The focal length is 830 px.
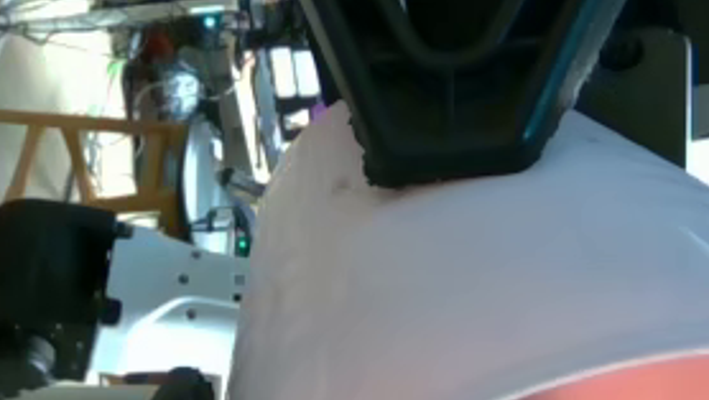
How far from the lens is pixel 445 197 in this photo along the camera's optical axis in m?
0.083

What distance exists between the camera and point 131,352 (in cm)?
40.3

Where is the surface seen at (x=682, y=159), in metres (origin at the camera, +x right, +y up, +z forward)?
(0.060, 0.008, 0.165)

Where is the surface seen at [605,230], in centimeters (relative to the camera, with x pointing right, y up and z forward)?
(2.1, -0.2, 7.5)

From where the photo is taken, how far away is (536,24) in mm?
90

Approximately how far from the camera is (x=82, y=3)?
2764mm

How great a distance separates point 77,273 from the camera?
39.3cm

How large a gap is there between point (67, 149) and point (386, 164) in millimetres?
2510

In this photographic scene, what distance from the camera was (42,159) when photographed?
2409 millimetres

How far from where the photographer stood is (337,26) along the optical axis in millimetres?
95

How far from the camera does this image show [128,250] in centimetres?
41.0

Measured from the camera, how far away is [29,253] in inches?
15.28

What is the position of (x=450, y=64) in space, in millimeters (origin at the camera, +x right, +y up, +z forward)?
(9, 14, 85)

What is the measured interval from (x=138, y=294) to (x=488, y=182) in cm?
34.0
